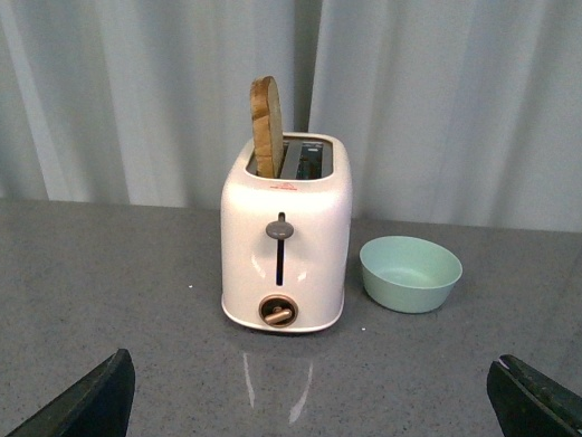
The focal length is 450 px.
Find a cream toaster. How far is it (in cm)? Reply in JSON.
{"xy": [286, 222], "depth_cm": 38.3}
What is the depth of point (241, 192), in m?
0.404
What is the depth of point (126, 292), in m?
0.547
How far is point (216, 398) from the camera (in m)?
0.402
